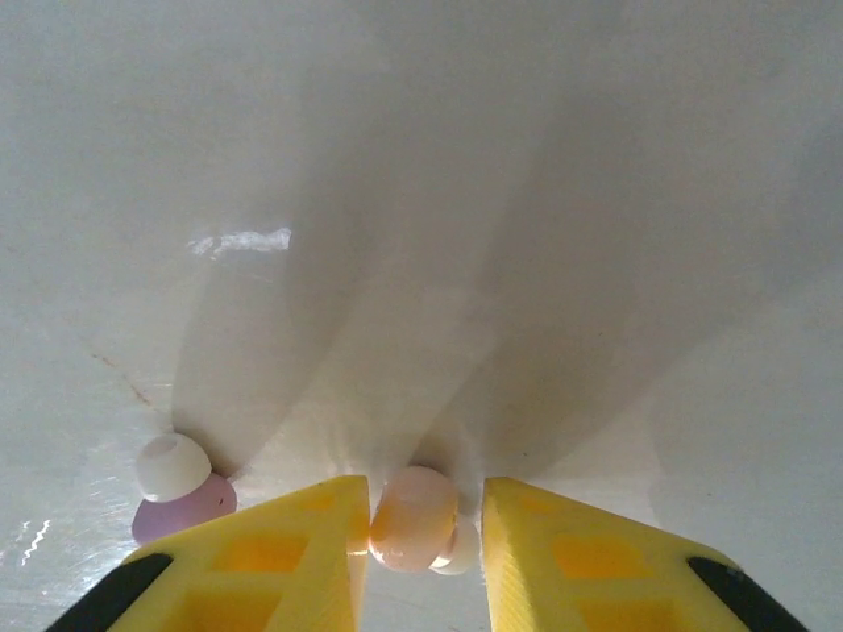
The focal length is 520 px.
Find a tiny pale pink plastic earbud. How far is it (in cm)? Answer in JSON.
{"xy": [419, 533], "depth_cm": 8.6}
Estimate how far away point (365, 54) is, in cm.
5.4
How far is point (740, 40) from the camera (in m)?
0.050
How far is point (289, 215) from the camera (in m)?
0.066
